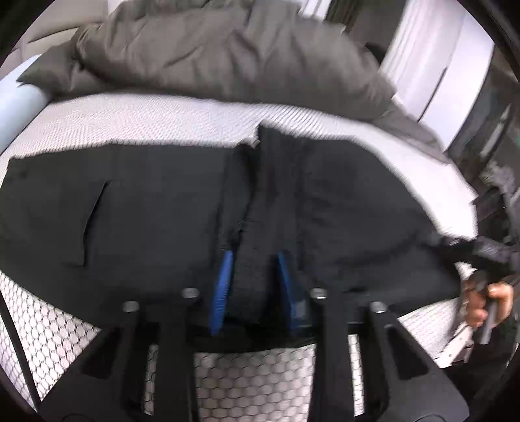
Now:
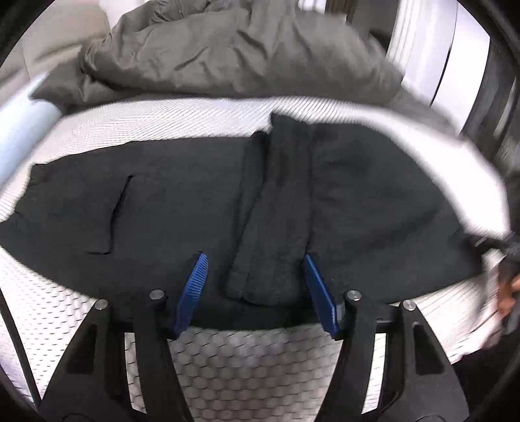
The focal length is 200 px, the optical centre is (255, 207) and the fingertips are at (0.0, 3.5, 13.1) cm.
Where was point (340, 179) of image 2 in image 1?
[326, 199]
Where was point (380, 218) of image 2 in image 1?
[364, 241]
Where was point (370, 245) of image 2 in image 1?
[353, 267]
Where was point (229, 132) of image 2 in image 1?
[212, 141]
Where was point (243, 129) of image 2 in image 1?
[227, 138]
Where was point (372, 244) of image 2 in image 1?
[357, 263]
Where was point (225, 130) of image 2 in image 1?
[209, 138]
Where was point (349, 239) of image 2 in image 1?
[335, 259]
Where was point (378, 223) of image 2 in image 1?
[362, 246]
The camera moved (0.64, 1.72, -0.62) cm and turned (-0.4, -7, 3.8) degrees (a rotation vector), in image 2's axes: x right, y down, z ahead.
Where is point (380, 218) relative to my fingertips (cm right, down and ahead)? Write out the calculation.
Match in image 1: (364, 241)
Lens distortion: too large to triangulate
Estimated depth ≈ 15.5 cm
Right of the camera ≈ 11.3 cm
Down from the camera ≈ 1.0 cm
From the fingertips = (right, down, depth) - fingertips = (11.3, 1.0, 15.5) - (0.0, 3.5, 13.1) = (11.3, -2.5, 2.4) cm
Is that point where the fingertips would close? no
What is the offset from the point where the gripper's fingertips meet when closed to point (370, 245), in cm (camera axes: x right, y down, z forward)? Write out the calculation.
Match in image 1: (353, 267)
Lens distortion: too large to triangulate
Estimated depth ≈ 14.3 cm
Right of the camera ≈ 9.5 cm
Down from the camera ≈ 3.2 cm
From the fingertips = (right, down, depth) - fingertips = (9.5, 3.2, 14.3) - (0.0, 3.5, 13.1) = (9.5, -0.3, 1.2) cm
Is that point where the fingertips would close? no
